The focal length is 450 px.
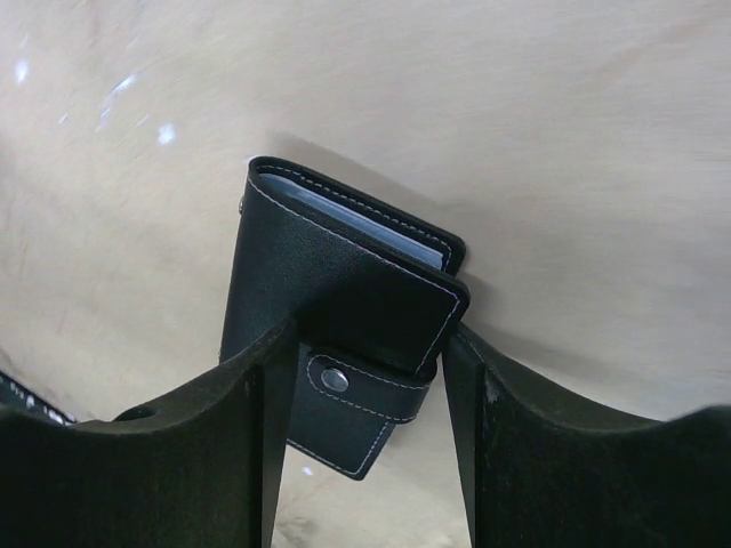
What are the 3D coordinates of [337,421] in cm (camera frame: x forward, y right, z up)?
(16.1, -1.3, -5.1)

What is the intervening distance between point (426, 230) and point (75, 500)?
0.11 meters

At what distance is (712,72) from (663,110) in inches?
0.42

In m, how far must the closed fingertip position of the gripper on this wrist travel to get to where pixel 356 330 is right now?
0.01

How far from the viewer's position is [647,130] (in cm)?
10.5

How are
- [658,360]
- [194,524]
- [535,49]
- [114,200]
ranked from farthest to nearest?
[114,200]
[658,360]
[535,49]
[194,524]

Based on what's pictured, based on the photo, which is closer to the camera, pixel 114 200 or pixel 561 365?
pixel 561 365

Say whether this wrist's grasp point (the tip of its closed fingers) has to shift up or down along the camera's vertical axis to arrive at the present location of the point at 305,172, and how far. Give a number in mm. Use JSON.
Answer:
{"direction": "up", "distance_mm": 50}

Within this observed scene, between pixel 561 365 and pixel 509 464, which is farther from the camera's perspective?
pixel 561 365

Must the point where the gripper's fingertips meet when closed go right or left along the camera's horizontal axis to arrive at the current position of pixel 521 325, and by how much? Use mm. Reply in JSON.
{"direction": "right", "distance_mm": 48}

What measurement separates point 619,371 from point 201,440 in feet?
0.40

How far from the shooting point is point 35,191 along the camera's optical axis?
0.674 feet

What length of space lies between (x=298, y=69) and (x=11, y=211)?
183 millimetres

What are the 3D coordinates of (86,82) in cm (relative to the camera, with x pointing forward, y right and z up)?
(16.4, -10.7, 7.3)

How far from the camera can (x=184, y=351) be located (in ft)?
0.71

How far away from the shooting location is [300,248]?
136 millimetres

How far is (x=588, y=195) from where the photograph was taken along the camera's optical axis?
11.7 cm

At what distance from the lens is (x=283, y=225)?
0.445 feet

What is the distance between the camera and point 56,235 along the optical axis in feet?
0.70

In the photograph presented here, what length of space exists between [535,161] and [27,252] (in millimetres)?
251

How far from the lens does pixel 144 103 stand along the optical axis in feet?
0.52

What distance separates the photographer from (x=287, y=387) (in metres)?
0.13

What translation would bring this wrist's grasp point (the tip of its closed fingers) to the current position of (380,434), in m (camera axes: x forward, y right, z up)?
(0.007, 0.004, -0.038)

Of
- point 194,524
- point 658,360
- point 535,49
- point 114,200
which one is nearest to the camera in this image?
point 194,524

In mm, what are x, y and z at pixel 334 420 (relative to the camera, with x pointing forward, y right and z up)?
(161, -14, -50)

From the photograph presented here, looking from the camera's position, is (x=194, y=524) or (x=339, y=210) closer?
(x=194, y=524)

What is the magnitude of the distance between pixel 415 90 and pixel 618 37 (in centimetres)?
4.9
